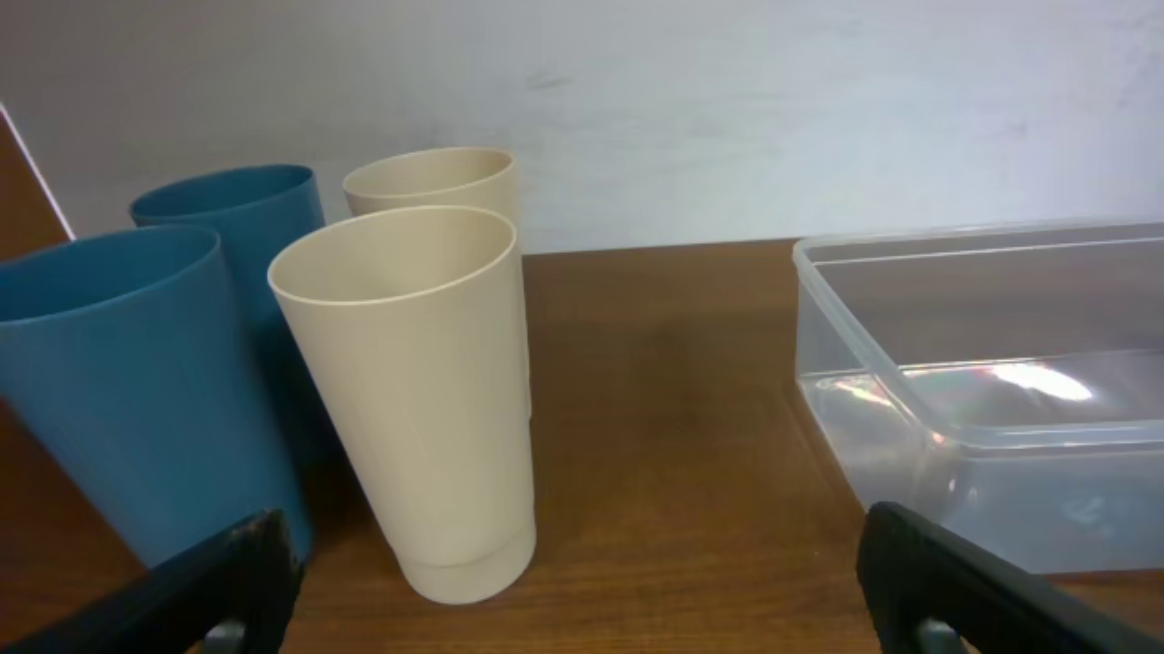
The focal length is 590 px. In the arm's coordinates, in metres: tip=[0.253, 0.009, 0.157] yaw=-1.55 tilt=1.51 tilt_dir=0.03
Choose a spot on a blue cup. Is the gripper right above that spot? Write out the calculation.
Blue cup: pixel (131, 382)
Where the gripper would land: below the image
Gap right in the image ≈ -0.165 m
Gap up in the image ≈ 0.105 m
Image right, in the arm's axes = (cos(yaw), sin(yaw)) = (cos(-1.55), sin(-1.55)) = (0.021, -1.000)
Image up, in the arm's axes = (-sin(yaw), cos(yaw)) = (1.000, 0.021)
Move = gap right × image right + gap up × image up = -0.165 × (0.021, -1.000) + 0.105 × (1.000, 0.021) = (0.102, 0.167) m
Target = tip + move = (0.253, 0.009) + (0.102, 0.167) = (0.355, 0.176) m
Length of the move = √(0.102² + 0.167²) = 0.196 m
Lined up (within 0.02 m)? 0.196 ≥ 0.02, so no
